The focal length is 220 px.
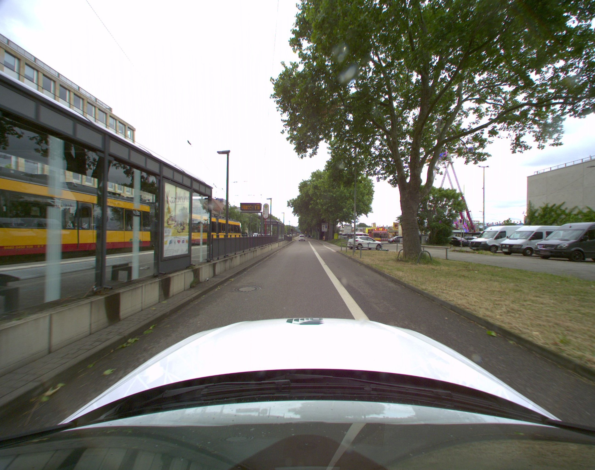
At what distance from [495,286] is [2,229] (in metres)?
16.3

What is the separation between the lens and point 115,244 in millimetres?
13081

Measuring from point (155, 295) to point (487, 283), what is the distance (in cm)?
842

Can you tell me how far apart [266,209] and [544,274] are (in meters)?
17.8

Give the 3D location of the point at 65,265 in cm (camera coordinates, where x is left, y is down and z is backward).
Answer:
(328, 43, -310)

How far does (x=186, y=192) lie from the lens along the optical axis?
616 centimetres

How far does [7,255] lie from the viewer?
8293mm

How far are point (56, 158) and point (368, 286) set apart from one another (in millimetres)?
6778

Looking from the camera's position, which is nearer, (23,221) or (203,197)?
(203,197)

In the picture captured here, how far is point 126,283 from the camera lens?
167 inches

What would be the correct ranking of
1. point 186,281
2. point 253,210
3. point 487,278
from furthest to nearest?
point 253,210, point 487,278, point 186,281

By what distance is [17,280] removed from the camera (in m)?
2.70

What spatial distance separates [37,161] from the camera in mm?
4151

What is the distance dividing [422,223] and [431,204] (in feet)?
9.72

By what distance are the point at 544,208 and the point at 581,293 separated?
55195 mm

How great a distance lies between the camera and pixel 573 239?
1404cm

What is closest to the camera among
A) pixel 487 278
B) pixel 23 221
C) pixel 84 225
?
pixel 487 278

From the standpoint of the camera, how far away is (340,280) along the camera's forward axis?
739cm

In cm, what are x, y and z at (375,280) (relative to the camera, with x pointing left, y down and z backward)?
(-245, 153, -741)

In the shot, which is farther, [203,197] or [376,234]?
[376,234]

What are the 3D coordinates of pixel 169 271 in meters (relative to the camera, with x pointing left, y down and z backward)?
(3.18, 0.89, -5.35)

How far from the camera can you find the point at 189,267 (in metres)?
6.32

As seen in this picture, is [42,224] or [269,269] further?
[42,224]
